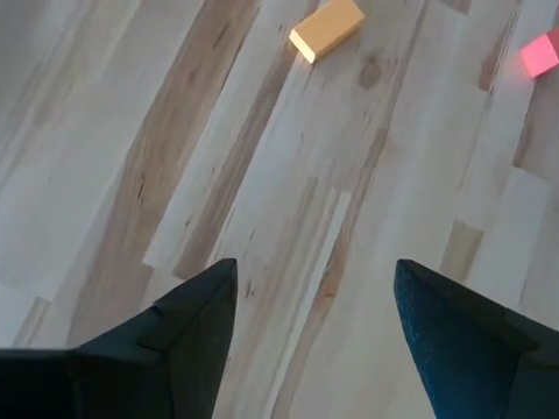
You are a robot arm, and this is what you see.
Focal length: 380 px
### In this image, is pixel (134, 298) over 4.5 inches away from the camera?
yes

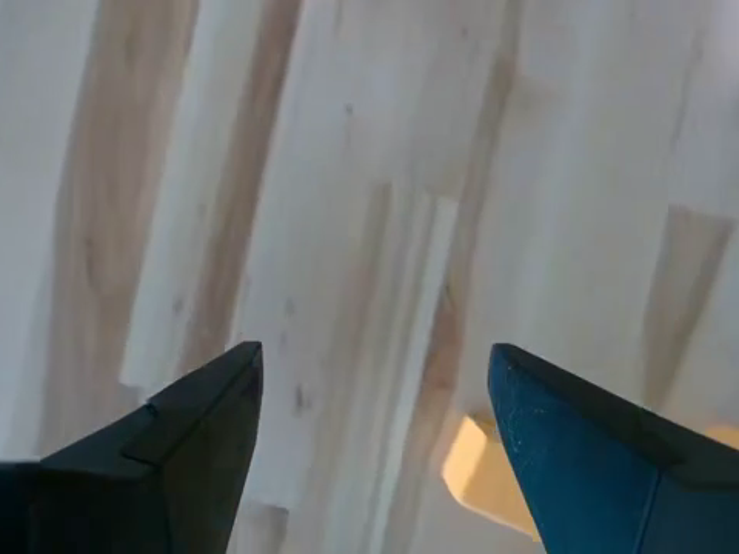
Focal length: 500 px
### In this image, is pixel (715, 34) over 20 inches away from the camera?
no

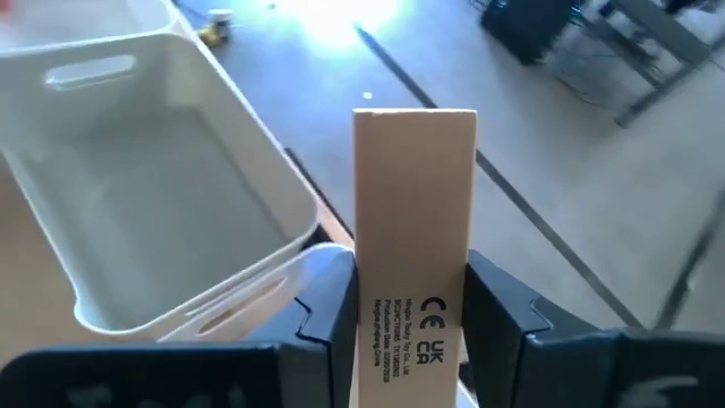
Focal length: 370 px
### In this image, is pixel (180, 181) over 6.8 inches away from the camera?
yes

